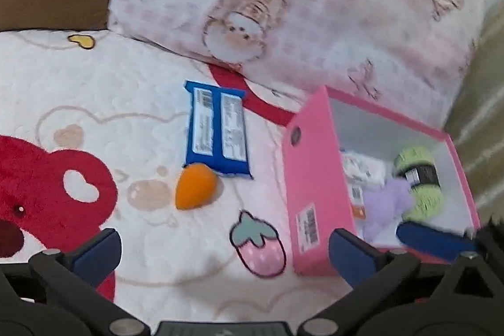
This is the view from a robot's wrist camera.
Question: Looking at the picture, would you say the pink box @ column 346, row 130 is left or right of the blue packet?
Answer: right

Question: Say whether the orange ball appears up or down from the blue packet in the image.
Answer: down

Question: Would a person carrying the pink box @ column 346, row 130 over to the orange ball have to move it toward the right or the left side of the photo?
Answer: left

